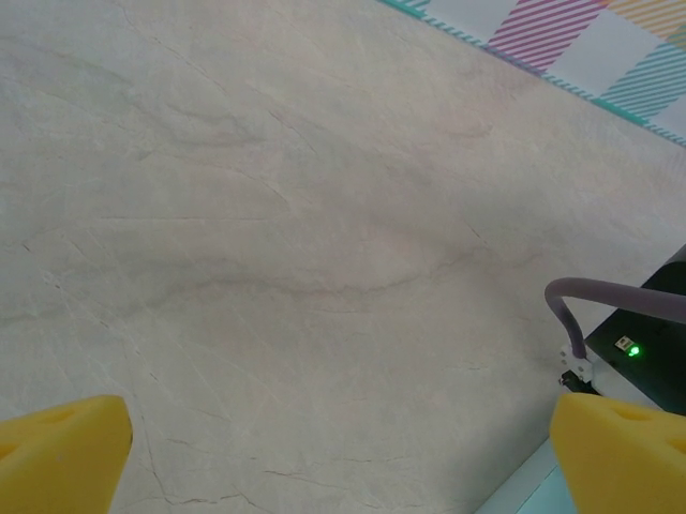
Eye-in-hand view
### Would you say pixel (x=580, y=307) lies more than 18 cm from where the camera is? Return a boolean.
True

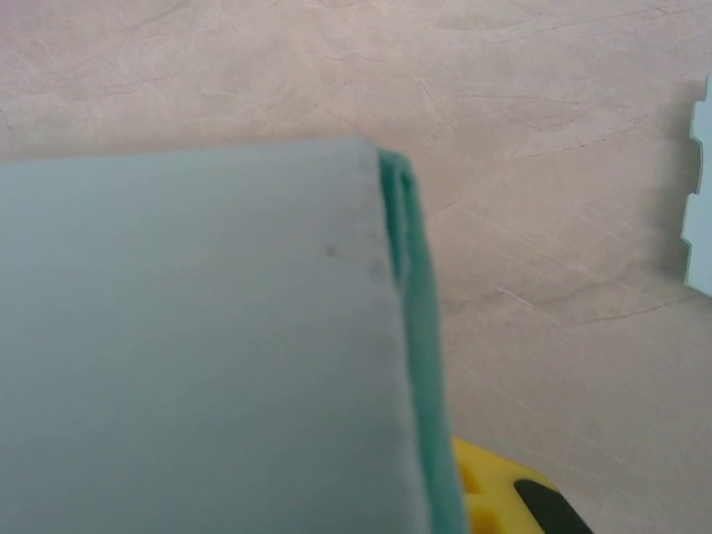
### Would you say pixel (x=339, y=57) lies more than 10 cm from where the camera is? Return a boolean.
True

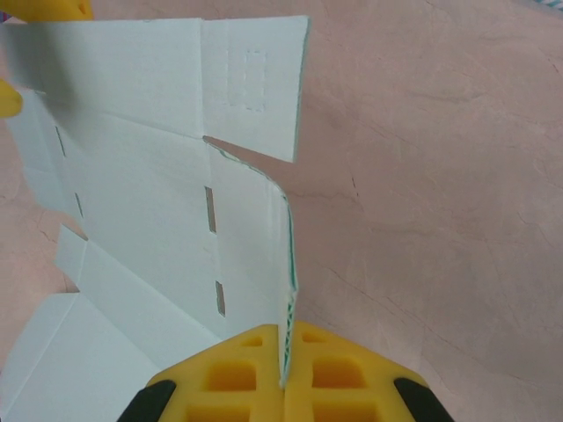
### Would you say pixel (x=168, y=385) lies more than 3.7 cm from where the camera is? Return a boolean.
True

